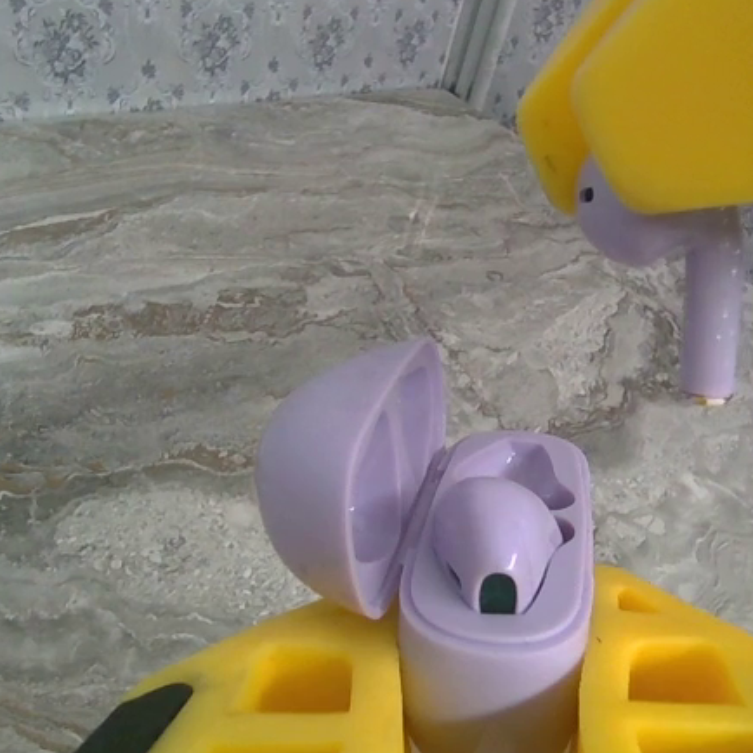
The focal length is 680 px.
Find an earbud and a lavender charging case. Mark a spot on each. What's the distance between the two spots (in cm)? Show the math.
Earbud: at (495, 533), depth ~ 6.7 cm
Lavender charging case: at (379, 514), depth ~ 7.3 cm
Offset across the image ~ 1.2 cm
Depth offset = 7.3 - 6.7 = 0.6 cm
Total distance = sqrt(offset across the image**2 + depth offset**2) = sqrt(1.2**2 + 0.6**2) = 1.3 cm
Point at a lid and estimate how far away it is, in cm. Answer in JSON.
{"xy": [353, 441], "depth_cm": 6.6}
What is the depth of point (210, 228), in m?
0.416
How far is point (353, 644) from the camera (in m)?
0.068
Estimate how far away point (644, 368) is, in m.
0.447
